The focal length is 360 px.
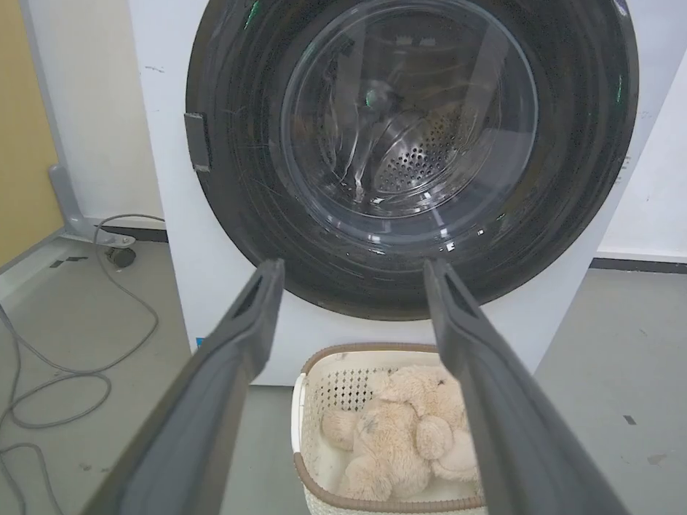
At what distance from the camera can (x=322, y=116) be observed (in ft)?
1.469

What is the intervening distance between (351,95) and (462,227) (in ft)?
0.768

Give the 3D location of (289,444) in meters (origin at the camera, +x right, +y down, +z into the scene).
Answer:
(-0.090, 0.310, 0.598)

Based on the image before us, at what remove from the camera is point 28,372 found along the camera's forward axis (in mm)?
692

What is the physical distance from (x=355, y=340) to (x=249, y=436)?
238 millimetres

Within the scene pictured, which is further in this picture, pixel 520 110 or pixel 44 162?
pixel 44 162

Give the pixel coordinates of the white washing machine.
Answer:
(218, 301)

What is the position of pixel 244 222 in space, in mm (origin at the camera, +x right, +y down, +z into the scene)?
(-123, -43, 449)

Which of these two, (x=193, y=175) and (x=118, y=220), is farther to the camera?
(x=118, y=220)

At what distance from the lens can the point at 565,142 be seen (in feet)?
1.288

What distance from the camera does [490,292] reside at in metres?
0.496

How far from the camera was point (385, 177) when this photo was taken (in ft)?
1.636

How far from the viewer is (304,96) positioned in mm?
425

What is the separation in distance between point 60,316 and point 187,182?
0.626 meters

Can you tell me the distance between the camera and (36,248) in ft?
3.018

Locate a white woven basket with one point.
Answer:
(306, 403)

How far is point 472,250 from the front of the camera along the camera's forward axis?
485mm

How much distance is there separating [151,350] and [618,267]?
1.354 metres

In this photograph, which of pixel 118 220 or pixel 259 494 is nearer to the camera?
pixel 259 494
